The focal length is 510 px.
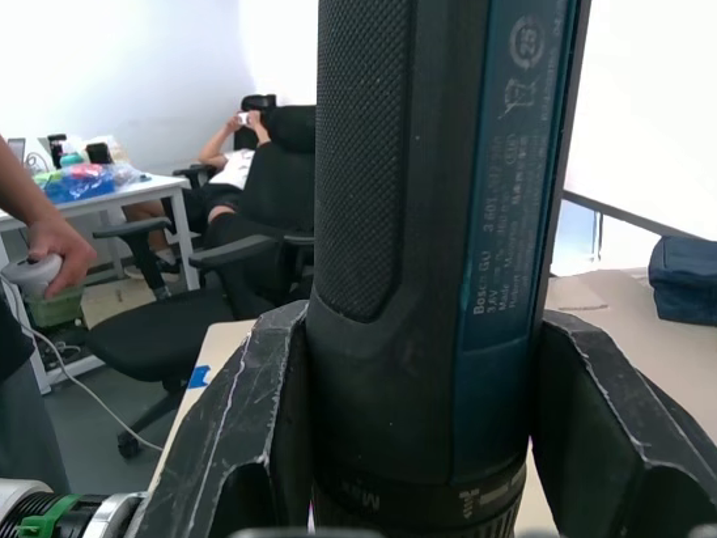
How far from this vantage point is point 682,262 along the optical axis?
22.74 inches

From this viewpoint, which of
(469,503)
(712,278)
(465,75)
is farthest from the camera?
(712,278)

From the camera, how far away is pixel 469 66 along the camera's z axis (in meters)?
0.056

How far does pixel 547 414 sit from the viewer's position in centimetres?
7.8

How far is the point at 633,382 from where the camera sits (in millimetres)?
64

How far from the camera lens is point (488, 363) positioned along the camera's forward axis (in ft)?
0.227

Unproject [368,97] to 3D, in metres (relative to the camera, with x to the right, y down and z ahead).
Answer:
(0.001, -0.021, 0.061)

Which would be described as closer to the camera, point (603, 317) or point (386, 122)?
point (386, 122)

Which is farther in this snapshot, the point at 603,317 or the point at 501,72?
the point at 603,317

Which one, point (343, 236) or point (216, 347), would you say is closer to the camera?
point (343, 236)

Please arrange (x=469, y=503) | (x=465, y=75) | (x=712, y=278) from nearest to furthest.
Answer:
(x=465, y=75)
(x=469, y=503)
(x=712, y=278)

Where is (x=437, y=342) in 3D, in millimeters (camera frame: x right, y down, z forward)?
(10, 9, 65)

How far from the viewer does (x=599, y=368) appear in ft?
0.219

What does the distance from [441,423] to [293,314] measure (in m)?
0.029

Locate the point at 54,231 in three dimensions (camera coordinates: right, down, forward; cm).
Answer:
(-41.4, -5.2, 70.8)

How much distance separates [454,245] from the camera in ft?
0.201

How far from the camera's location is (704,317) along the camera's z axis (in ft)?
1.796

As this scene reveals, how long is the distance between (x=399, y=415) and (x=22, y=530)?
251mm

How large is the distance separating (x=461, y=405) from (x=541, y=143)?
3.6 cm

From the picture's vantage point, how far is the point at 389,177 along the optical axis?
0.202ft

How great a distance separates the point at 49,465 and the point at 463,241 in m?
0.945

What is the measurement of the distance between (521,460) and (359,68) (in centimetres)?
6.4
